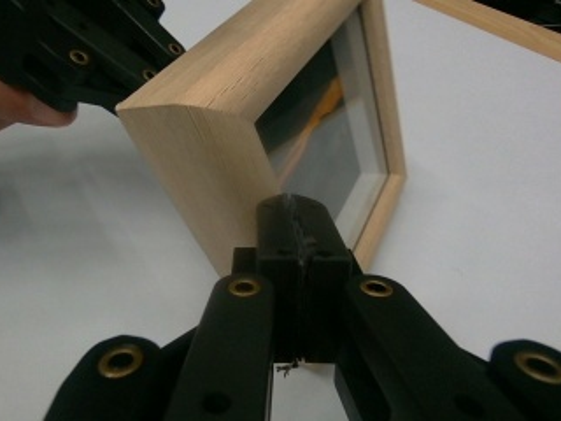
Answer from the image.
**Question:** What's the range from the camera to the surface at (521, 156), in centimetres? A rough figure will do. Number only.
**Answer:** 25

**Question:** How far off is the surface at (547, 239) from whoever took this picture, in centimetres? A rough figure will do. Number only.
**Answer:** 21

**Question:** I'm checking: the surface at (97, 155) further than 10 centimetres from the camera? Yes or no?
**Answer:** yes

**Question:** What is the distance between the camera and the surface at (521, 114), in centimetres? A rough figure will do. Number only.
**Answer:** 28

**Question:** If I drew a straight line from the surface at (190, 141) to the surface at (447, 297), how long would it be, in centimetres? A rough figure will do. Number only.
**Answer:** 15

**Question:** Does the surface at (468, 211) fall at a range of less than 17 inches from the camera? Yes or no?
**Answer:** yes

